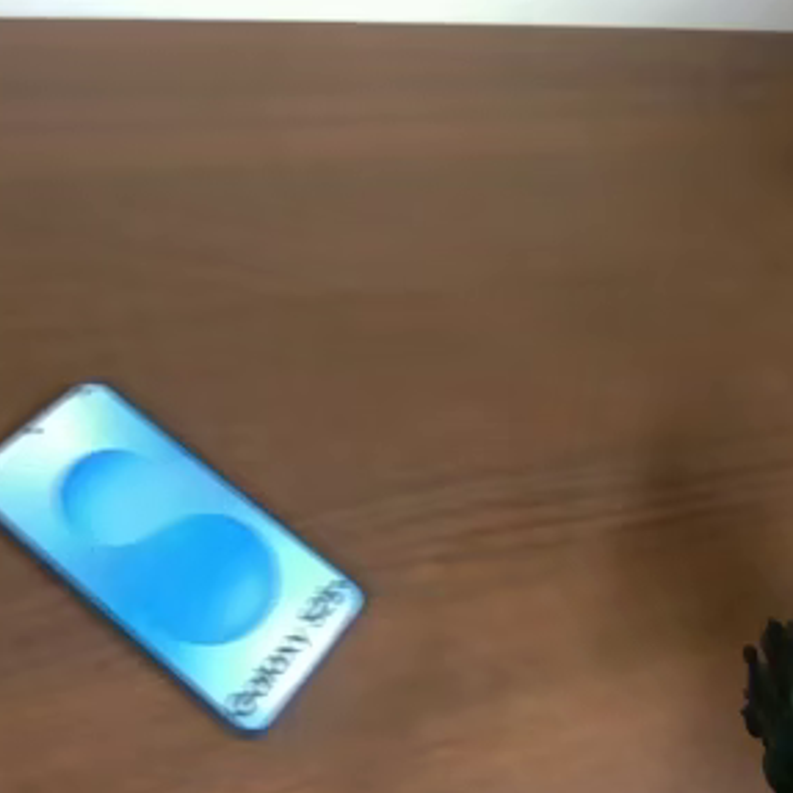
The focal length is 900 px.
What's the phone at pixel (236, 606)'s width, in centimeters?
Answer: 7.3 centimeters
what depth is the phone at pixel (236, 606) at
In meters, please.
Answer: 0.357 meters
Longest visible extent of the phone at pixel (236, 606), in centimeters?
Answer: 15.9 centimeters
